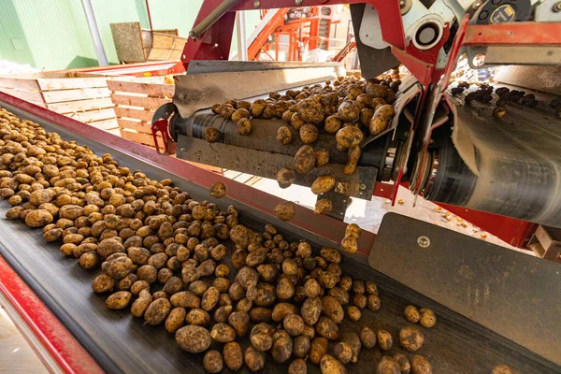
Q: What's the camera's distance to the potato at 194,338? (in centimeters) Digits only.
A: 70.3
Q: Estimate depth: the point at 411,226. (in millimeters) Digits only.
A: 834
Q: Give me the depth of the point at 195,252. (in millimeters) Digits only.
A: 883
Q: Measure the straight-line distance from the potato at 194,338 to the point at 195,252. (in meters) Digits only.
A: 0.245
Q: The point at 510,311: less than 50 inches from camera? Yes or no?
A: yes
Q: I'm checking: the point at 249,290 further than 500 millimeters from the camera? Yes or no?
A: yes
